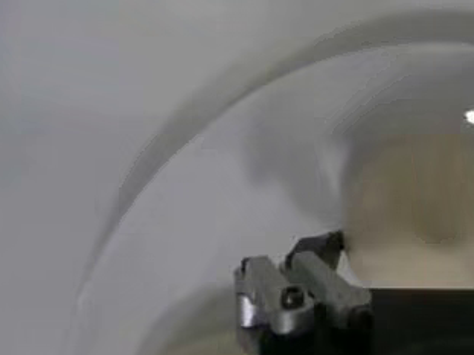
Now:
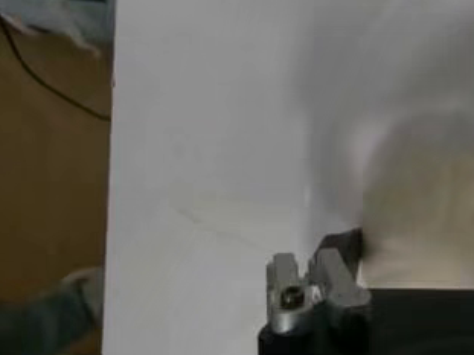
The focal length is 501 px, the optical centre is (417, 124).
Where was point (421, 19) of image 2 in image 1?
[196, 188]
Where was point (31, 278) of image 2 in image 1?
out of view
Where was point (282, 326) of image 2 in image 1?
on the gripper
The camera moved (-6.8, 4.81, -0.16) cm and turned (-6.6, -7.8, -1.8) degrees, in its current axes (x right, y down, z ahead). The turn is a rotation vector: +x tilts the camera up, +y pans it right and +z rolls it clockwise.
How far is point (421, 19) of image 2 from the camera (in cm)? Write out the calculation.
Same point in image 1: (196, 188)
Lens distortion: small
With the camera's turn undone = (196, 188) rotated by (6.6, 7.8, 1.8) degrees = (274, 123)
Shift in x = 274 - 421 = -147 px
Pixels from centre = 274 - 417 = -143 px
Depth = (focal length * move right - pixels from centre * move ahead) / shift = (501 * (-6.8) - (-143) * (-0.16)) / (-147) = (-3406.8 - 22.88) / (-147) = -3429.68 / (-147) = 23.3 cm
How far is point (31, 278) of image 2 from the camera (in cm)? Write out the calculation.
Same point in image 1: out of view, so can't triangulate
Depth ≈ 98.7 cm
